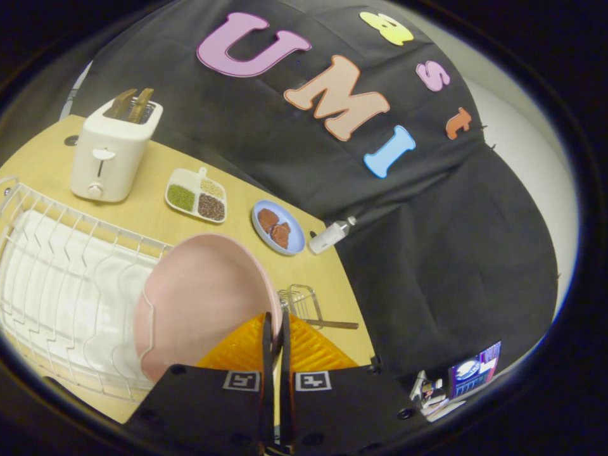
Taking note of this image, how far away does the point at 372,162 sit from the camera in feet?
3.03

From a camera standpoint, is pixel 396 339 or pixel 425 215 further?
pixel 425 215

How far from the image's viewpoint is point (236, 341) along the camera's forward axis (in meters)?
0.10

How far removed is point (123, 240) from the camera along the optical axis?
0.26 m

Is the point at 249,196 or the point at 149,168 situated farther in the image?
the point at 249,196

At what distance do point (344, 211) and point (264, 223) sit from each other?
0.62 m

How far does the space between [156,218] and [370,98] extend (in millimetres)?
865

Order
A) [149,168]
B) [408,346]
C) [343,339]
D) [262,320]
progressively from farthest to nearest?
[408,346], [343,339], [149,168], [262,320]

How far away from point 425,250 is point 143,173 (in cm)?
131.9

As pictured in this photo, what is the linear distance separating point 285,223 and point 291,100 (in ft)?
1.70

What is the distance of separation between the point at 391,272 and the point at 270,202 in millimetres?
853

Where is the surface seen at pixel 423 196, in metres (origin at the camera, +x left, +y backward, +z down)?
(-0.768, -1.160, -0.238)

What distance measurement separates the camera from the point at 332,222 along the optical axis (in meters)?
1.20

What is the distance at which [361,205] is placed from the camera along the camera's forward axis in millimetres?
1140

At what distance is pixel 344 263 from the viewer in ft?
4.35

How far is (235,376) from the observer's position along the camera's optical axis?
58 mm

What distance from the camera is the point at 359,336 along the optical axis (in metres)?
0.61

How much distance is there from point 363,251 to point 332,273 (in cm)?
59.3

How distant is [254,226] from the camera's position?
609 millimetres

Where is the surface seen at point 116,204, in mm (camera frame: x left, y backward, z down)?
(378, -294, -63)

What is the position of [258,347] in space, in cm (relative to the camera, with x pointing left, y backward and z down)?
(2.2, -9.1, 7.2)

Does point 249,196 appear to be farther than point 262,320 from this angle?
Yes

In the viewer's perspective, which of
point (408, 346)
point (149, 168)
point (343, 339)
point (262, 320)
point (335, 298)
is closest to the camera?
point (262, 320)
